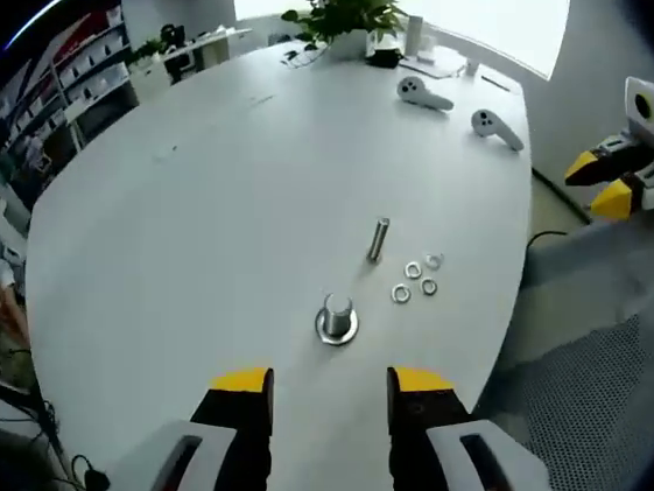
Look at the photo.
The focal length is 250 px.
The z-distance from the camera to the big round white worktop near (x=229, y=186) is 323 mm.
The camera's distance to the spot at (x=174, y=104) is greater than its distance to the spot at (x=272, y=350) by 355 mm.
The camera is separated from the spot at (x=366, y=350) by 205 mm.
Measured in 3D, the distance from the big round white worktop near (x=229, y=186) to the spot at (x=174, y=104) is 539 mm.
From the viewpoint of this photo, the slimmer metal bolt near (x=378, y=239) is 222 mm away.
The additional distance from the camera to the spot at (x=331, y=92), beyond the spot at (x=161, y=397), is 337 mm.
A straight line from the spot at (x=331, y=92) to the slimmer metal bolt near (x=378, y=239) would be 457 mm long.
